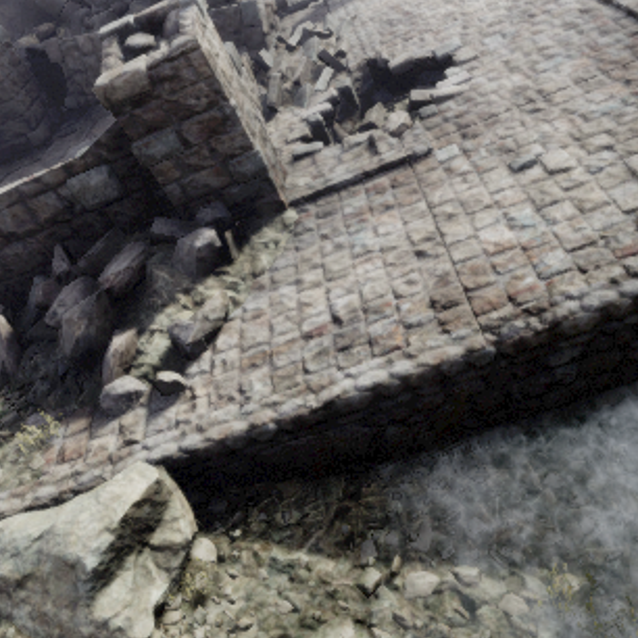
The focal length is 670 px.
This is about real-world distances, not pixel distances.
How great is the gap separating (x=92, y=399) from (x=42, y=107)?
8.39m

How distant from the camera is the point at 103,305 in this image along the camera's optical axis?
7.52 m

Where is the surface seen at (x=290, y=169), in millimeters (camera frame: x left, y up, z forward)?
(396, 2200, 9569)

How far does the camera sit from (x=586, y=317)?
5401 mm

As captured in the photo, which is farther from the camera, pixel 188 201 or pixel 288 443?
pixel 188 201

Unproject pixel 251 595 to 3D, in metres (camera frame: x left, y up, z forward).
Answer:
(0.52, -2.15, 5.49)

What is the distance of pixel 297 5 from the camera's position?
15.7 m

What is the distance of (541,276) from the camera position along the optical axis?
6013 mm

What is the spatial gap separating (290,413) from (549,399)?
90.8 inches

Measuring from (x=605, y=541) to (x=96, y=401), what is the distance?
5.09 meters

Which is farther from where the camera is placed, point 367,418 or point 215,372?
point 215,372

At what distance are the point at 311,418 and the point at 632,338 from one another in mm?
2815

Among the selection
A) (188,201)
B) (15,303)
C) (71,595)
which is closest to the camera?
(71,595)

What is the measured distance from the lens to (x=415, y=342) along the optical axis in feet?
19.8

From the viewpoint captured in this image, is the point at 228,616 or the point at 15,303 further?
the point at 15,303

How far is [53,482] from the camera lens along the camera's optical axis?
644 centimetres

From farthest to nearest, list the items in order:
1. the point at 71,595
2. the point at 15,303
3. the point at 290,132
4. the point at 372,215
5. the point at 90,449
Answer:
the point at 290,132 > the point at 15,303 > the point at 372,215 > the point at 90,449 > the point at 71,595

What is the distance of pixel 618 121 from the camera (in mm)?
7279

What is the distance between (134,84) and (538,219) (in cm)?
466

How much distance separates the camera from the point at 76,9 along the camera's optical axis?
19.6 meters

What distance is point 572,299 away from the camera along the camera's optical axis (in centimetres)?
552

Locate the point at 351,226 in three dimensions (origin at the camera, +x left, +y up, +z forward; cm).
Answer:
(-40, 113, 785)

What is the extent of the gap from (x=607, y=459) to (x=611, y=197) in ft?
8.23
